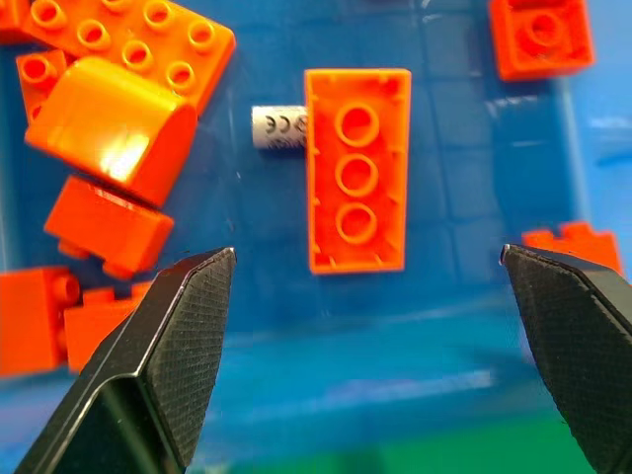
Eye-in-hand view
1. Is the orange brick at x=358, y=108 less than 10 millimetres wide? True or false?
false
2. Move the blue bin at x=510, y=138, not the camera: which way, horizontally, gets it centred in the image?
left
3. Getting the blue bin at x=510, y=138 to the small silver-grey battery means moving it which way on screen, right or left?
left
